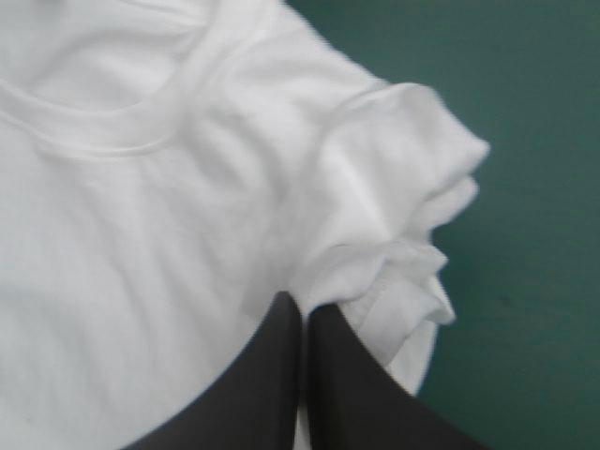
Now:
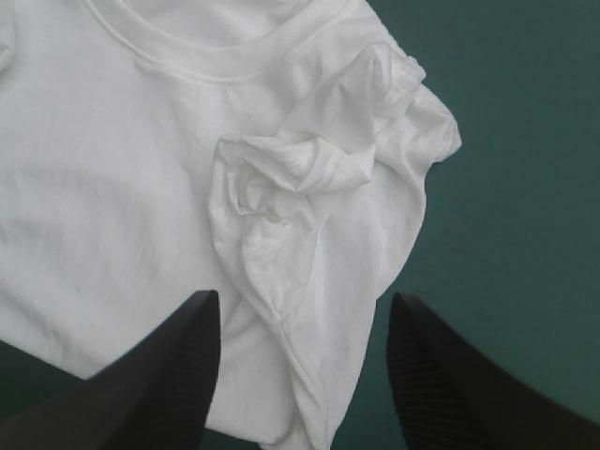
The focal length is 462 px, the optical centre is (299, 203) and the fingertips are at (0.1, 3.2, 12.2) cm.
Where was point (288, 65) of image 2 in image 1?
[196, 118]
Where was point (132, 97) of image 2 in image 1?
[37, 189]
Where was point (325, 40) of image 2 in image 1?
[233, 78]
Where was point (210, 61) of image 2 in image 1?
[112, 129]
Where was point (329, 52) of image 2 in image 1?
[245, 93]
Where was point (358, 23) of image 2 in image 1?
[276, 45]
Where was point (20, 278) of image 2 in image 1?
out of view
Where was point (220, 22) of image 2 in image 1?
[110, 77]
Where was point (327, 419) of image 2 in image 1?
out of view
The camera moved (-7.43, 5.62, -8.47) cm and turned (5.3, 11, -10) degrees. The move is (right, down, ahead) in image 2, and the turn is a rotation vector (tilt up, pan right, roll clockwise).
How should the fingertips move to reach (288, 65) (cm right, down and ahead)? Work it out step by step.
Match in image 1: (196, 118)
Lens distortion: small
Without the rotation = (196, 118) rotated by (-5.3, -11, 10) degrees = (114, 132)
Disparity in x = 114 − 288 = -174 px
Pixels from centre = 114 − 299 = -185 px
Depth = (focal length × move right − pixels from centre × move ahead) ÷ disparity = (462 × (-7.43) − (-185) × (-8.47)) ÷ (-174) = (-3432.66 − 1566.95) ÷ (-174) = -4999.61 ÷ (-174) = 28.7 cm
Right of the camera = (x − centre x) × depth ÷ focal length = (288 − 299) × 28.7 ÷ 462 = -0.7 cm
Down from the camera = (y − centre y) × depth ÷ focal length = (65 − 203) × 28.7 ÷ 462 = -8.6 cm
Offset = (right, down, depth) − fingertips = (-0.7, -8.6, 28.7) − (0.1, 3.2, 12.2) = (-0.8, -11.8, 16.5) cm
Would the fingertips close on that exact spot? no
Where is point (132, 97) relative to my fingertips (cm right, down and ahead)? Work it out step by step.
Match in image 1: (37, 189)
Lens distortion: small
Without the rotation = (37, 189) rotated by (-5.3, -11, 10) degrees = (-91, 173)
Disparity in x = -91 − 132 = -223 px
Pixels from centre = -91 − 299 = -390 px
Depth = (focal length × move right − pixels from centre × move ahead) ÷ disparity = (462 × (-7.43) − (-390) × (-8.47)) ÷ (-223) = (-3432.66 − 3303.3) ÷ (-223) = -6735.96 ÷ (-223) = 30.2 cm
Right of the camera = (x − centre x) × depth ÷ focal length = (132 − 299) × 30.2 ÷ 462 = -10.9 cm
Down from the camera = (y − centre y) × depth ÷ focal length = (97 − 203) × 30.2 ÷ 462 = -6.9 cm
Offset = (right, down, depth) − fingertips = (-10.9, -6.9, 30.2) − (0.1, 3.2, 12.2) = (-11.0, -10.1, 18.0) cm
Would the fingertips close on that exact spot? no
